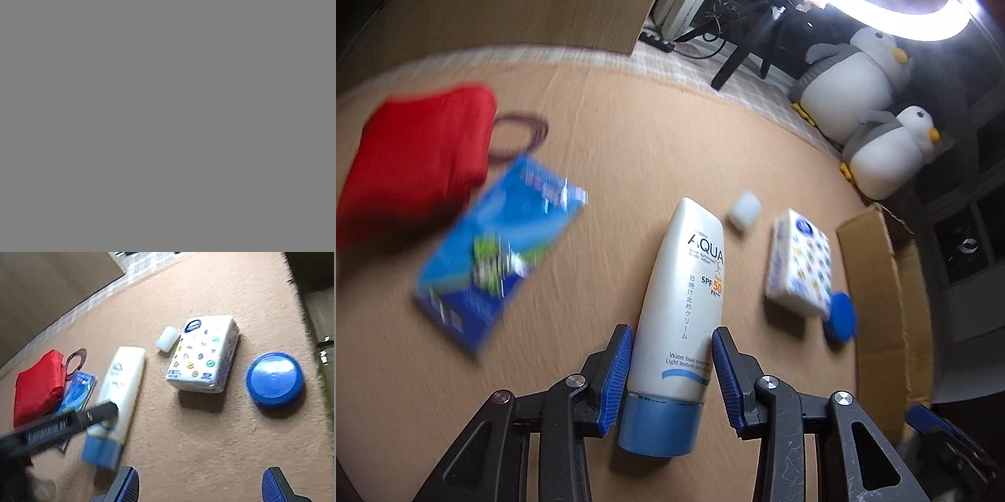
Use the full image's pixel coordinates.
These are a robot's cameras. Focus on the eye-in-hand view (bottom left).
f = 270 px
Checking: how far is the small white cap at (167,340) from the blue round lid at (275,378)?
13.8 centimetres
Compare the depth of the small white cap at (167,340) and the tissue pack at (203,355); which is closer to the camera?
the tissue pack
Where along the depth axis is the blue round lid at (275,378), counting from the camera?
21.6 centimetres
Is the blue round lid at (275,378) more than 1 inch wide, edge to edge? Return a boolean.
true
